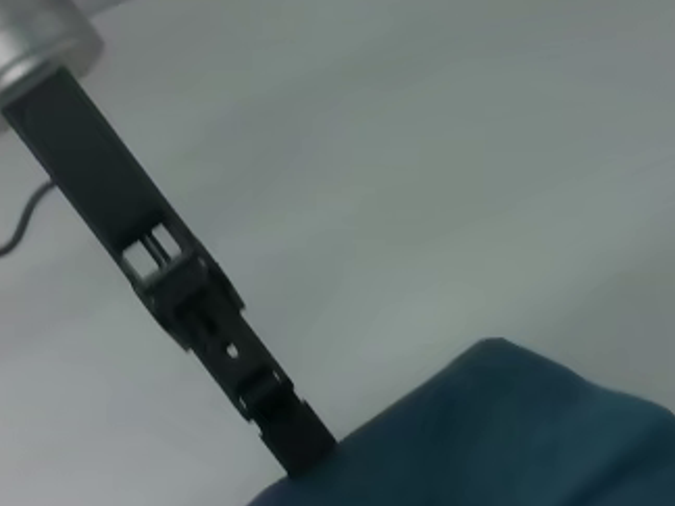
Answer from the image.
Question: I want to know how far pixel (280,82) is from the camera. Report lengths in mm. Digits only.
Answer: 813

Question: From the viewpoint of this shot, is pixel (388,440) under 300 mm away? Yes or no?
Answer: no

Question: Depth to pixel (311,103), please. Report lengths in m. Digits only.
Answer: 0.777

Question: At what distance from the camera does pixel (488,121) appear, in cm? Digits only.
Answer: 70.7

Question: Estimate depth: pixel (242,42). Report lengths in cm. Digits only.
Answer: 88.2

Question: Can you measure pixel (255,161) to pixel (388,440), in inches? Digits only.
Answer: 11.1

